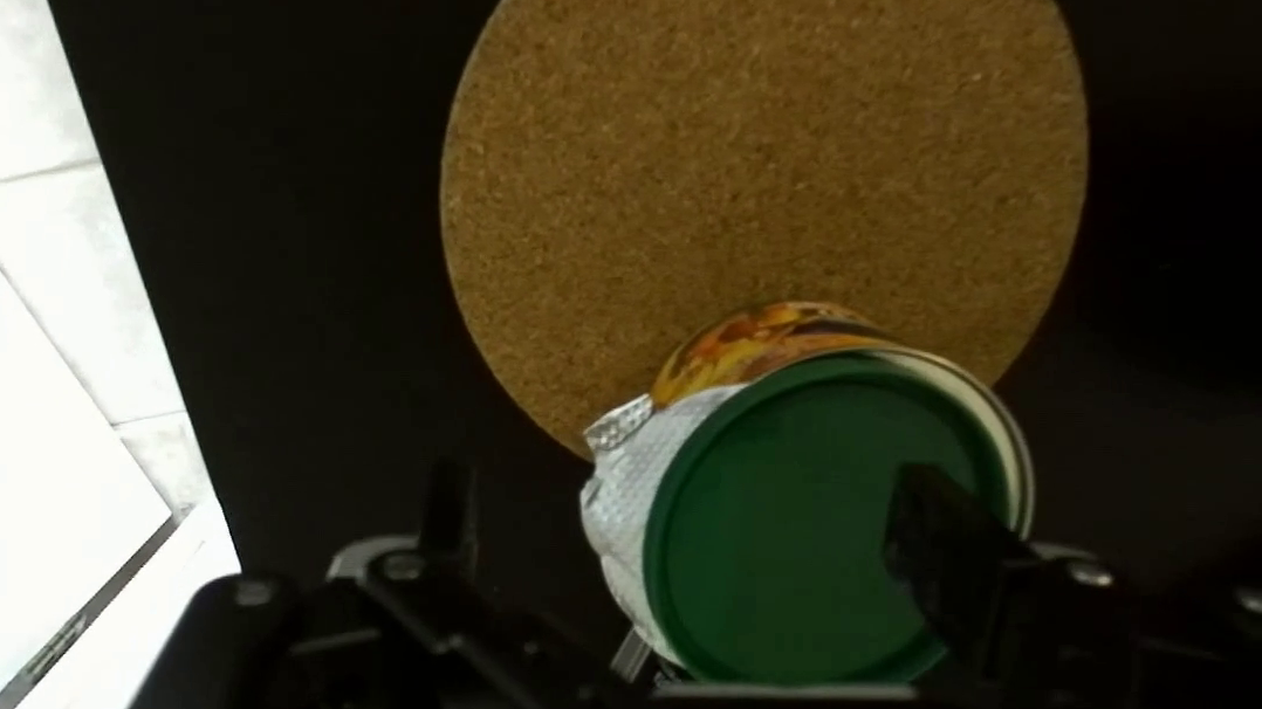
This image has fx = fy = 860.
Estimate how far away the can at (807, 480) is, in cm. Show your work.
True size ≈ 9.0 cm
Endpoints: (681, 665), (901, 343)
Apparent size = √((901 - 681)² + (665 - 343)²) = 390 px
Distance from the camera = focal length × true size / apparent size = 860 × 9.0 / 390 = 19.8 cm
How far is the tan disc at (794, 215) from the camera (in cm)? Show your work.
True size ≈ 18.2 cm
Endpoints: (441, 215), (1078, 215)
Apparent size = 1078 - 441 = 637 px
Distance from the camera = focal length × true size / apparent size = 860 × 18.2 / 637 = 24.6 cm
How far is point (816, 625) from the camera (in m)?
0.206
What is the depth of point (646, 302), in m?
0.254
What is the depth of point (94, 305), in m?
1.017
